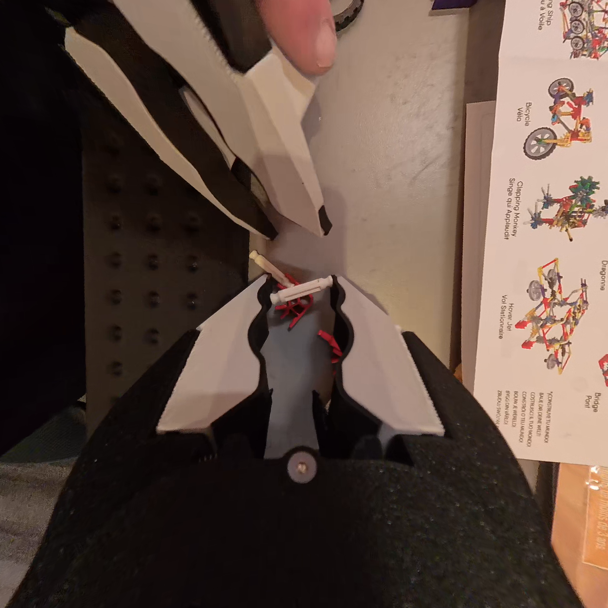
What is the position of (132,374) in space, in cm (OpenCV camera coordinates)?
(-10.2, 4.2, 15.2)

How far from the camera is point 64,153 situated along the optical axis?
0.532ft

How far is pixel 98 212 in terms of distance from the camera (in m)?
0.148

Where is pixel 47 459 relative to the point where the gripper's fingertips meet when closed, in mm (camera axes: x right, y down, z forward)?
(-317, 207, 162)

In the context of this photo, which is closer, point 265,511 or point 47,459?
point 265,511

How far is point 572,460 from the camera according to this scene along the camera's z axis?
125 millimetres

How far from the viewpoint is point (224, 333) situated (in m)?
0.091

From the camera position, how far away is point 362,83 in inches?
5.76

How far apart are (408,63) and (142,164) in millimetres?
159

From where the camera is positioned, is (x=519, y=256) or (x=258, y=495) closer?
(x=258, y=495)

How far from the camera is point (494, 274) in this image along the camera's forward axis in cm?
12.2

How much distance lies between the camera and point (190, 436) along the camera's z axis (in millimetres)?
60

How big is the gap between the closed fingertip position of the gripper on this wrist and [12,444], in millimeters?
249

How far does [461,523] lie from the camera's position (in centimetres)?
4.4

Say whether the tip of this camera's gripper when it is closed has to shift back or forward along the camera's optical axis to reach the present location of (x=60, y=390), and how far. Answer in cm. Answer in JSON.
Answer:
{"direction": "forward", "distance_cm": 4.9}

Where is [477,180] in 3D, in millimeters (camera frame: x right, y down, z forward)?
(94, -67, 138)

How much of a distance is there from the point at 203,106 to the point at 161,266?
82mm

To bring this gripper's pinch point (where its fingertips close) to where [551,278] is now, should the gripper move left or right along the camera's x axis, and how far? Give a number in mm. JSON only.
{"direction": "right", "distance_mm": 117}

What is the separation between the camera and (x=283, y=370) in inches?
6.35

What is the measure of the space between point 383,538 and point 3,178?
22.8 centimetres

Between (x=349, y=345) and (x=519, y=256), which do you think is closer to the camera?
(x=349, y=345)

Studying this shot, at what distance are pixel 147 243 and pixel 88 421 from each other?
11.6cm

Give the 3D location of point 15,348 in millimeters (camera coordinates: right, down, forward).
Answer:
(-178, 27, 157)

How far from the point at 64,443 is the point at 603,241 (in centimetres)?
51.8

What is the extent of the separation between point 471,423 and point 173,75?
0.156 metres

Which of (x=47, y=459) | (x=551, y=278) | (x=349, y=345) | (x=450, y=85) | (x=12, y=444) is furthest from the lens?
(x=47, y=459)

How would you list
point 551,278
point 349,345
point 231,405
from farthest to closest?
point 551,278 → point 349,345 → point 231,405
